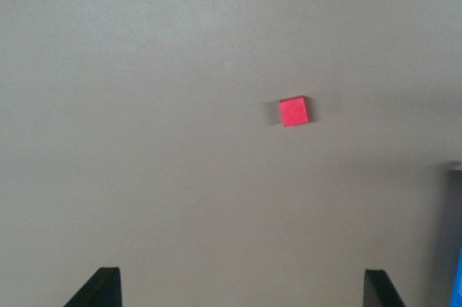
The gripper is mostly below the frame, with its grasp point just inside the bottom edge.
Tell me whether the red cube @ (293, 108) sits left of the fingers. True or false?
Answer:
False.
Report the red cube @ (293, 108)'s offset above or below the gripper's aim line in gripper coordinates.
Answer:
0.070 m up.
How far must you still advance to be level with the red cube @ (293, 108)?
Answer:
0.428 m.
